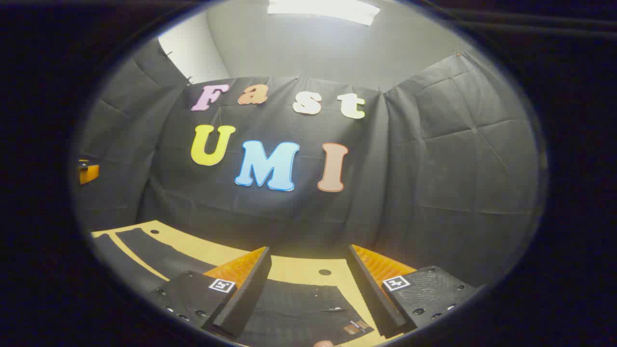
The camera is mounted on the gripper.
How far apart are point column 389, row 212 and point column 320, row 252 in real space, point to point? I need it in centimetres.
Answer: Around 46.8cm.
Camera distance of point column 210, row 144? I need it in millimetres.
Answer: Estimated at 887mm.
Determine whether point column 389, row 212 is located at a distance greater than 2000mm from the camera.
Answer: No
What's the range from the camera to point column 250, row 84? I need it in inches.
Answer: 36.7in, roughly.
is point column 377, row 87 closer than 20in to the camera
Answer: No
